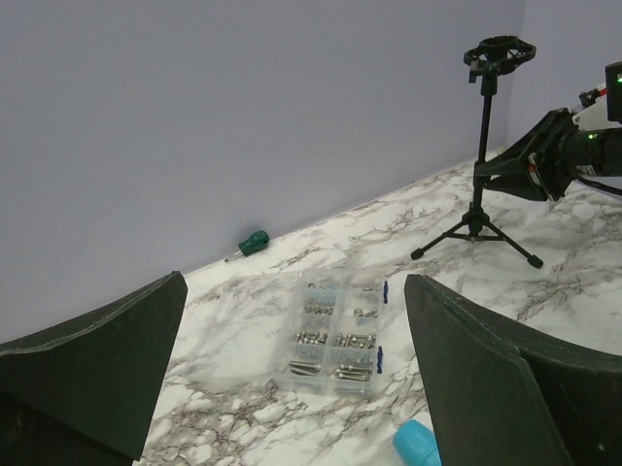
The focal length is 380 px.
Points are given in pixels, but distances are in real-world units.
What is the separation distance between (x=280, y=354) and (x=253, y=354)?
42 millimetres

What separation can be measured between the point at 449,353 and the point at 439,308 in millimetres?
13

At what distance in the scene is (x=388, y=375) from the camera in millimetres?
495

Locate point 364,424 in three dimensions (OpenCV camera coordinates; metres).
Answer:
(0.061, 0.222, 0.449)

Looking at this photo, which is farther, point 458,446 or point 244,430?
point 244,430

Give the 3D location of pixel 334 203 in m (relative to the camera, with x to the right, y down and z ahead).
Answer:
(0.045, -0.072, 0.802)

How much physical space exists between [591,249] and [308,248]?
1.561ft

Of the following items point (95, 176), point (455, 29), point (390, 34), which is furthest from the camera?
point (455, 29)

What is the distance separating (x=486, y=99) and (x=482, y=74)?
3.6cm

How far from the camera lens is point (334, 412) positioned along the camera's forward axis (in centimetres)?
46.7

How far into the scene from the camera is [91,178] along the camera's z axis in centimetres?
58.1

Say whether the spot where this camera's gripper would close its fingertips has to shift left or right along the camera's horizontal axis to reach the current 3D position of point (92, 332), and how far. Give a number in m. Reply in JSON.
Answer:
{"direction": "left", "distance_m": 0.046}

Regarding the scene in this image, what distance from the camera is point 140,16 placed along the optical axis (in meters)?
0.507

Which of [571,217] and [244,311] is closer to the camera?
[244,311]

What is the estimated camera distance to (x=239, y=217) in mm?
724

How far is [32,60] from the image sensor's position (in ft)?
1.586

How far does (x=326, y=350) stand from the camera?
53.1cm

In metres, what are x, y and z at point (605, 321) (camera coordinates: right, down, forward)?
(0.392, 0.113, 0.505)

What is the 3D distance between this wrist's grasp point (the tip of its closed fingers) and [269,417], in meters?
0.389

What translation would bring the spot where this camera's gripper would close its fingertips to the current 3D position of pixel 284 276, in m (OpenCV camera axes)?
(-0.046, 0.050, 0.530)

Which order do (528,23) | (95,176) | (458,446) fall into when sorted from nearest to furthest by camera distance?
(458,446) < (95,176) < (528,23)

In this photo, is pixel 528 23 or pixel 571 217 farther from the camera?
pixel 528 23

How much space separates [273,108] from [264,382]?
43.8 cm

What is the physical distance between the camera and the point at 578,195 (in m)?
0.727

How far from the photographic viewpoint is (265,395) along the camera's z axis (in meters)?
0.500

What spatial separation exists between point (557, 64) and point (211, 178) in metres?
0.710

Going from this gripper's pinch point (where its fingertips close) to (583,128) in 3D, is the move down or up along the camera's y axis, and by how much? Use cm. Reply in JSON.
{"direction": "up", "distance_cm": 16.0}
